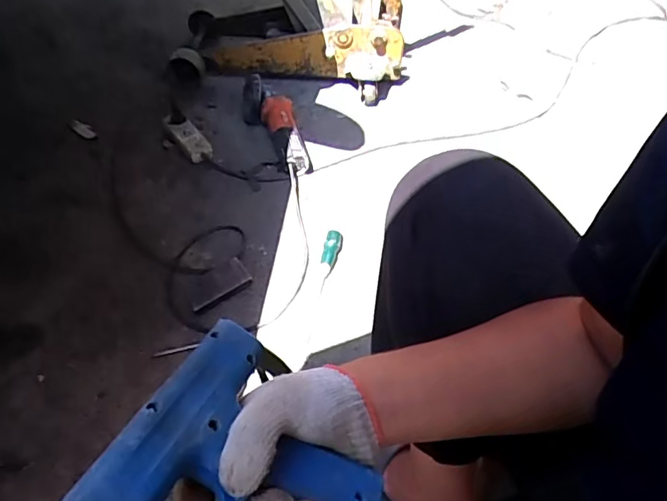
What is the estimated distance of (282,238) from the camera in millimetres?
1008

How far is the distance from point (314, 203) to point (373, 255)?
0.568ft

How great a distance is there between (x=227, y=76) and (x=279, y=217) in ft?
1.779

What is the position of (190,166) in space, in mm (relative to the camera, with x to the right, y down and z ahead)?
(-320, -188, 1150)

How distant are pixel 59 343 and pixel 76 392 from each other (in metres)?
0.097

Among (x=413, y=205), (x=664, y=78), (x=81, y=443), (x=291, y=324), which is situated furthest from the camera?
(x=664, y=78)

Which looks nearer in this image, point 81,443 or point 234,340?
point 234,340

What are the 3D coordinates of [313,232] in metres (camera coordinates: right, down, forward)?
(-0.040, -0.036, 1.020)

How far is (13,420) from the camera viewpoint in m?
0.796

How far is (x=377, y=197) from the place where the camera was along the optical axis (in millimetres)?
1112

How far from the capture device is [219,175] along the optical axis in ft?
3.788

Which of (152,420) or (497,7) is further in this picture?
(497,7)

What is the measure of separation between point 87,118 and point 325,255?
1060mm

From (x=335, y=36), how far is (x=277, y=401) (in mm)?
1081

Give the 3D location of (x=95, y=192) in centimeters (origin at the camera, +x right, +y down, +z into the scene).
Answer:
(-56.1, -13.6, 120.9)

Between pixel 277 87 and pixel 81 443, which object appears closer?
pixel 81 443

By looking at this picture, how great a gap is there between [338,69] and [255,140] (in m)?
0.288

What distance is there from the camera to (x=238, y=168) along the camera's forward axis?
115.6cm

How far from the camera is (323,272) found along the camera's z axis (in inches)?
37.65

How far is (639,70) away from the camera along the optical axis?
4.607 ft

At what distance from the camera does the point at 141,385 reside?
83.5 cm

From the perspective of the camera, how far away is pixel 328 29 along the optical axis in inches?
47.52

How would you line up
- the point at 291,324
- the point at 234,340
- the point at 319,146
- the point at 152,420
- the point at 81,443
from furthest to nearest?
the point at 319,146 > the point at 291,324 > the point at 81,443 > the point at 234,340 > the point at 152,420
